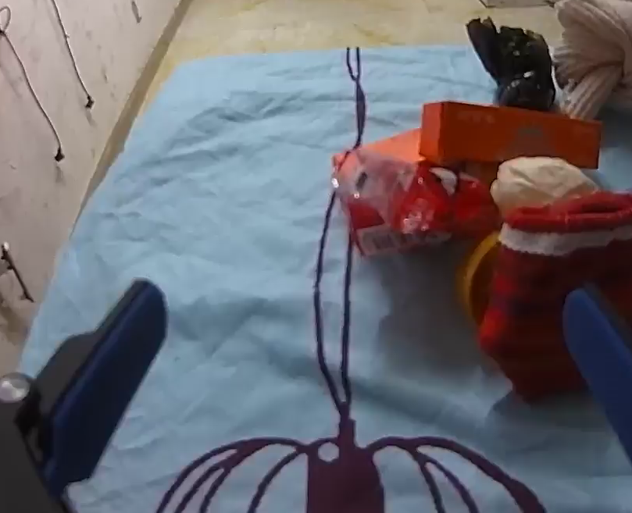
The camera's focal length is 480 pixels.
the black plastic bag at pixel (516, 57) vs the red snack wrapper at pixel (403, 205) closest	the red snack wrapper
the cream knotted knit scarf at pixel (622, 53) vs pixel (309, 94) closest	the cream knotted knit scarf at pixel (622, 53)
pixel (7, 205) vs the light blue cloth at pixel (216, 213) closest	the light blue cloth at pixel (216, 213)
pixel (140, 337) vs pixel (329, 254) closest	pixel (140, 337)
